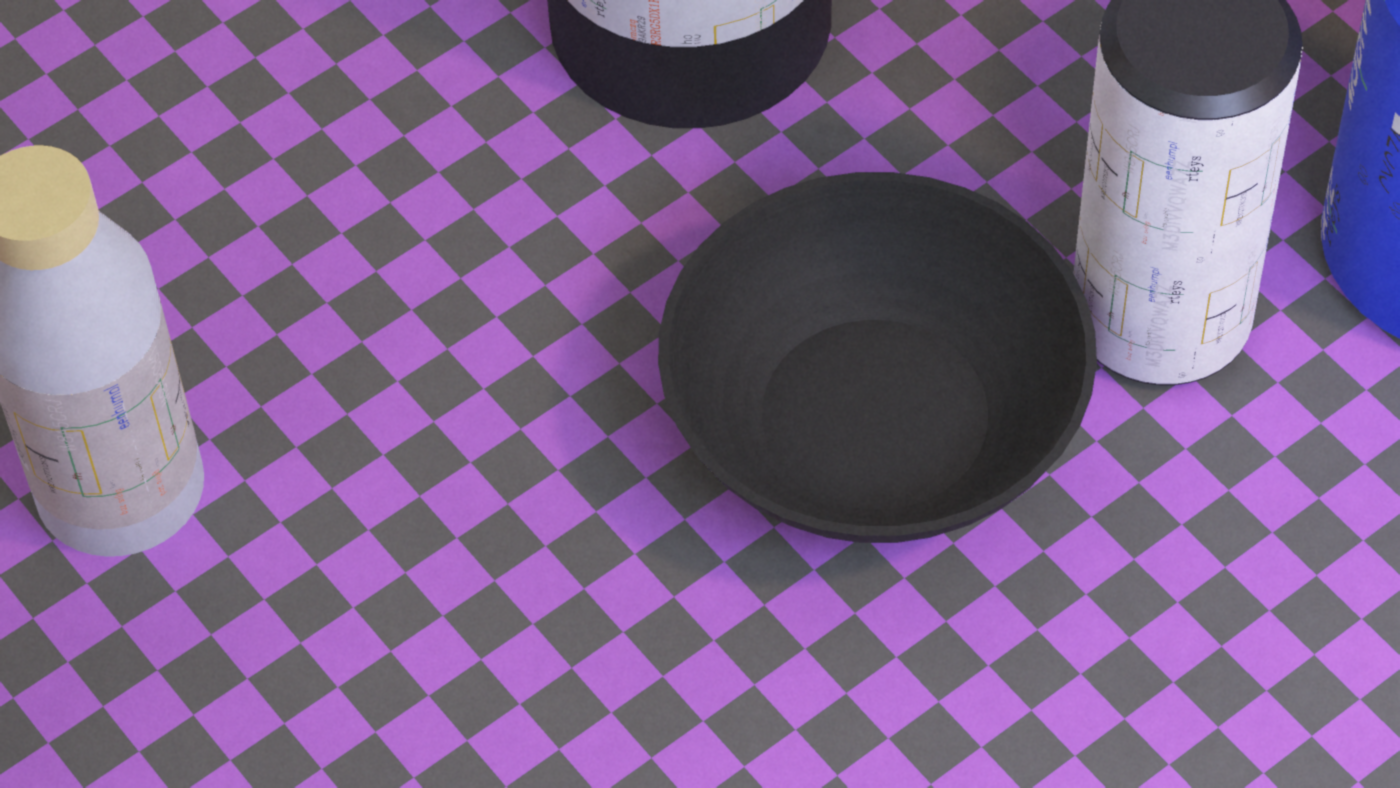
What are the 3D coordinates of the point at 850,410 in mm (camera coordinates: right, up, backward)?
(43, -5, -1040)

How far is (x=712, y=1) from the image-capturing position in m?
1.052

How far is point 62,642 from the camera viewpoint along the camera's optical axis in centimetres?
100.9

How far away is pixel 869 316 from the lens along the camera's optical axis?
1.057 m

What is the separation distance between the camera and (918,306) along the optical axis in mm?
1055

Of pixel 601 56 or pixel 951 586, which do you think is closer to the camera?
pixel 951 586

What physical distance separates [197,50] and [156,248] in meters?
0.076

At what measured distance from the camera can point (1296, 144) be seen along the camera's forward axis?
1093 millimetres

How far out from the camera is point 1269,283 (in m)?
1.066

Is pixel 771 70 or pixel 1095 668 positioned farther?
pixel 771 70

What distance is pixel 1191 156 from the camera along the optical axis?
0.951 metres

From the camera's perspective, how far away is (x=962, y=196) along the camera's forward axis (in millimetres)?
1039

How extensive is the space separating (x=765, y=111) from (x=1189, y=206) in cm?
17.9

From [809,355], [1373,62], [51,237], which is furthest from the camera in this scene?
[809,355]

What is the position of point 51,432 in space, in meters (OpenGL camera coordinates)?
(-0.174, -0.010, -0.971)

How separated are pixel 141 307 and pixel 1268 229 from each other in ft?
1.019

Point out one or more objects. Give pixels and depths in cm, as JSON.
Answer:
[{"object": "can", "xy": [1183, 179], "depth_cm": 95.9}]

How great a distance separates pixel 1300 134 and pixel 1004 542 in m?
0.172
